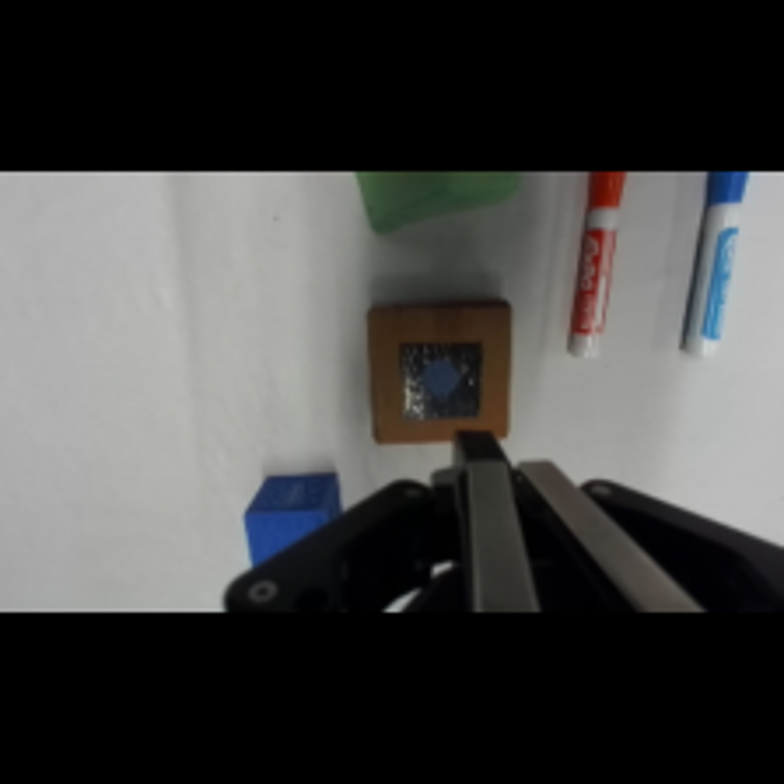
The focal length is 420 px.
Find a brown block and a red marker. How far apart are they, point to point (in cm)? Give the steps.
Brown block: at (435, 372), depth ≈ 27.6 cm
Red marker: at (593, 281), depth ≈ 28.5 cm
Gap across the image ≈ 12.3 cm
Depth gap = 28.5 - 27.6 = 0.9 cm
Distance = √(gap across the image² + depth gap²) = √(12.3² + 0.9²) = 12.3 cm
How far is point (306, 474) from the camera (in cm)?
33.4
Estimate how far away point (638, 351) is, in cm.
30.8
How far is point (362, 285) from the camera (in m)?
0.295
